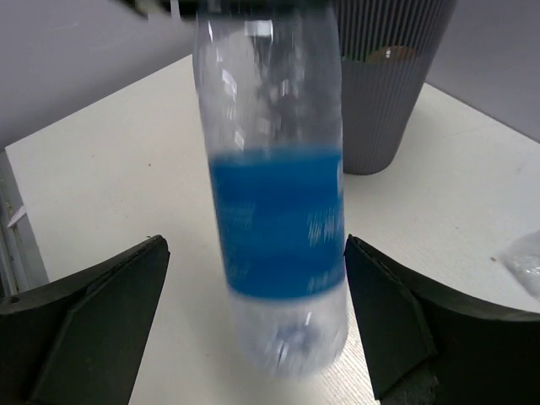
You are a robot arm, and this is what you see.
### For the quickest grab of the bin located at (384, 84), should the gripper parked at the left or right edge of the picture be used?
right

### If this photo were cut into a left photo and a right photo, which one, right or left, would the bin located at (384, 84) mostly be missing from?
left

